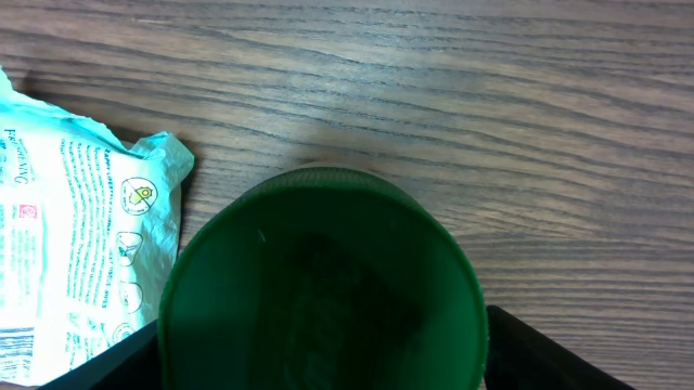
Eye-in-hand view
- Which is closest to the camera between the spot at pixel (587,70) and the spot at pixel (363,373)?
(A) the spot at pixel (587,70)
(B) the spot at pixel (363,373)
- B
- How far into the scene is the spot at pixel (308,364), counting from the camera?
(A) 4.6 cm
(B) 6.8 cm
(C) 10.0 cm
(D) 14.6 cm
- B
- Along the viewing direction, how far away is the spot at pixel (603,259)?
(A) 15.6 cm
(B) 10.3 cm
- A
- How far into the scene is the spot at pixel (51,290), counting from the camera?
(A) 6.9 cm
(B) 12.8 cm
(C) 3.7 cm
- B
- Does the spot at pixel (332,245) or the spot at pixel (601,273) sit farther from the camera?
(A) the spot at pixel (332,245)
(B) the spot at pixel (601,273)
- B
- I'm wondering how far the spot at pixel (308,364) is from the spot at pixel (363,373). Give it in centimetres.
- 1.1 cm
